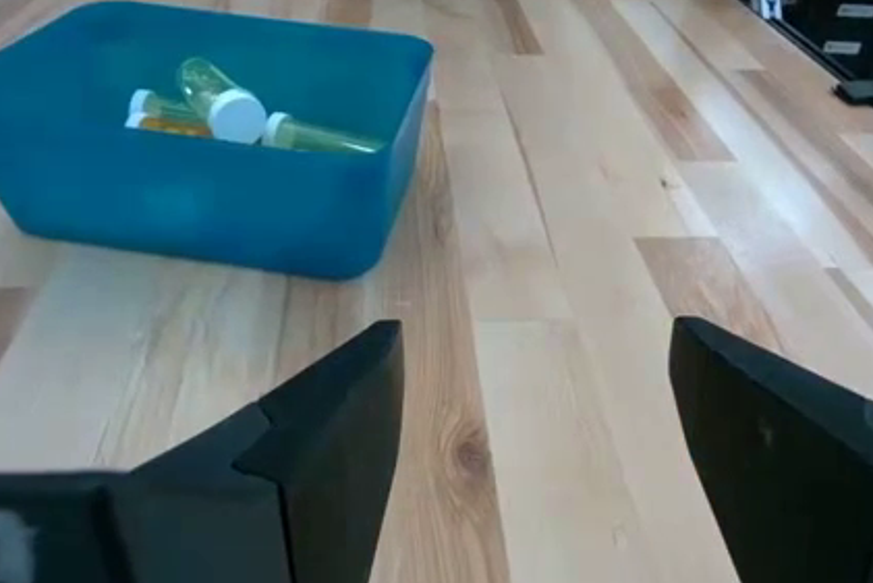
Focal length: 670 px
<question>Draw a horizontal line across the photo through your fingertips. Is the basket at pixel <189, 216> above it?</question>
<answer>Yes</answer>
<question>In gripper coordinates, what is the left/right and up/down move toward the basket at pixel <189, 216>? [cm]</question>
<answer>Left 13.2 centimeters / down 3.3 centimeters</answer>
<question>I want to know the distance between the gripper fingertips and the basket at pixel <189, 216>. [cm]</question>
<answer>Roughly 21.4 centimeters</answer>
